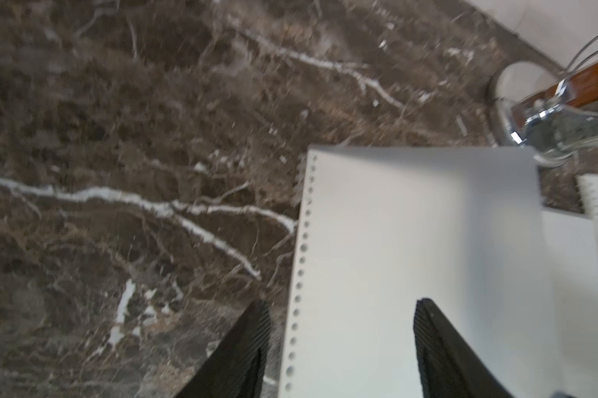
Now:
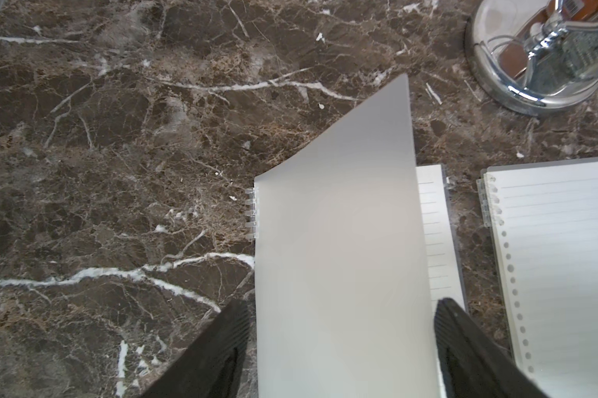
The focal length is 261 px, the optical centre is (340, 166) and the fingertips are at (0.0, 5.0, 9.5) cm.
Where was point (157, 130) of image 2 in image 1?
[216, 67]
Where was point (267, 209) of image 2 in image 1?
[326, 183]
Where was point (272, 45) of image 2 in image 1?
[341, 33]
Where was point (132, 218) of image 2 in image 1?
[169, 148]
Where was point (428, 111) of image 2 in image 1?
[456, 137]
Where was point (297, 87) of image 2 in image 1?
[358, 79]
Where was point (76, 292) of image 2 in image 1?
[80, 212]
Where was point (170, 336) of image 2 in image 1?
[189, 285]
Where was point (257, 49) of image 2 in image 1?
[327, 32]
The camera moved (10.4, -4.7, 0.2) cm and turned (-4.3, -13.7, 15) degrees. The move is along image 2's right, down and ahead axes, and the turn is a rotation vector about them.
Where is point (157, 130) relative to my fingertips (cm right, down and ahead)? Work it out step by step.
Same point in image 1: (216, 67)
Lens distortion: small
With the camera's turn undone = (216, 67) rotated by (4.3, 13.7, -15) degrees = (261, 80)
Shift in x = 261 − 157 = 104 px
Pixels from centre = 261 − 340 = -79 px
Depth = (focal length × move right − pixels from centre × move ahead) / shift = (261 × 10.4 − (-79) × 0.2) / 104 = (2714.4 − (-15.8)) / 104 = 2730.2 / 104 = 26.3 cm
Right of the camera ≈ -18.4 cm
Down from the camera ≈ -3.4 cm
From the fingertips = (right, down, depth) − fingertips = (-18.4, -3.4, 26.3) − (0.0, 5.0, 9.5) = (-18.4, -8.4, 16.8) cm
Between the fingers? no
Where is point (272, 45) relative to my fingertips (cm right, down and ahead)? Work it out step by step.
Same point in image 1: (341, 33)
Lens distortion: small
With the camera's turn undone = (341, 33) rotated by (4.3, 13.7, -15) degrees = (366, 2)
Shift in x = 366 − 272 = 94 px
Pixels from centre = 366 − 340 = 26 px
Depth = (focal length × move right − pixels from centre × move ahead) / shift = (261 × 10.4 − 26 × 0.2) / 94 = (2714.4 − 5.2) / 94 = 2709.2 / 94 = 28.8 cm
Right of the camera ≈ -7.4 cm
Down from the camera ≈ -12.5 cm
From the fingertips = (right, down, depth) − fingertips = (-7.4, -12.5, 28.8) − (0.0, 5.0, 9.5) = (-7.4, -17.5, 19.3) cm
Between the fingers? no
